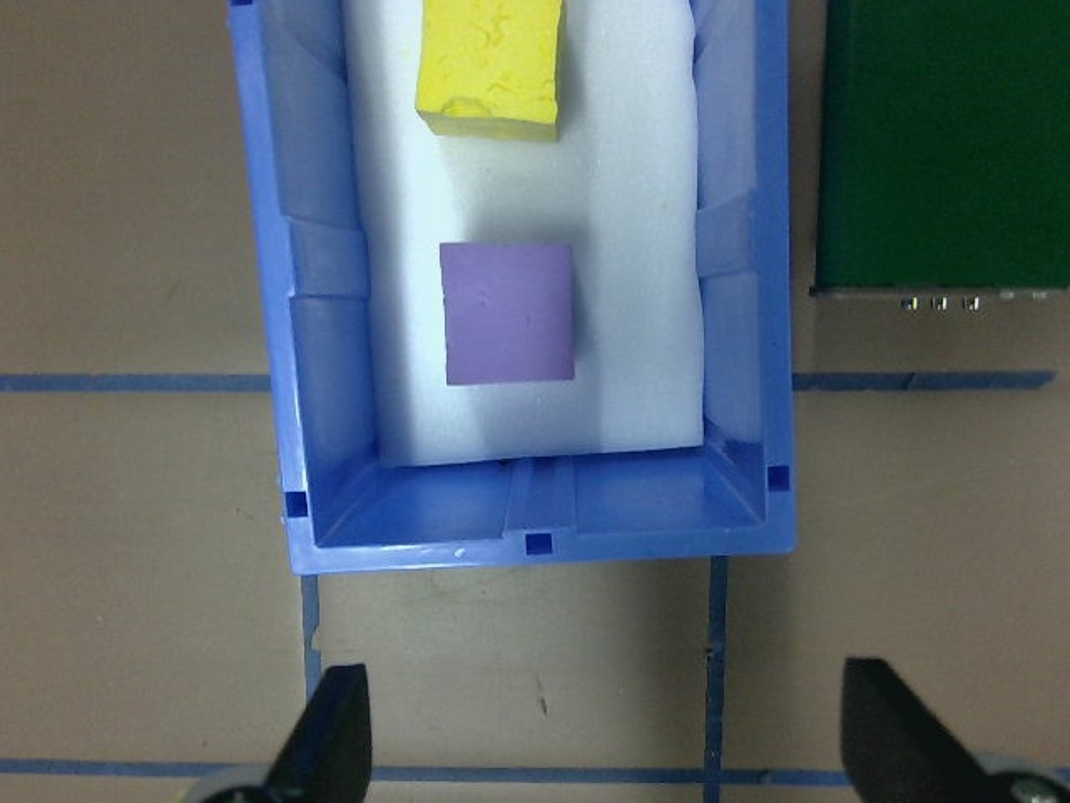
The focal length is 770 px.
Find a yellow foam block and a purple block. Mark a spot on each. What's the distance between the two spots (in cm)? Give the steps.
Yellow foam block: at (489, 62), depth ≈ 32.4 cm
Purple block: at (507, 291), depth ≈ 33.7 cm
Gap in the image plane ≈ 9.4 cm
Depth gap = 33.7 − 32.4 = 1.3 cm
Total distance = √(gap in the image plane² + depth gap²) = √(9.4² + 1.3²) = 9.5 cm
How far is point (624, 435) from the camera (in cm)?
40.4
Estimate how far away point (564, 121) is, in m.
0.383
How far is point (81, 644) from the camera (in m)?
0.469
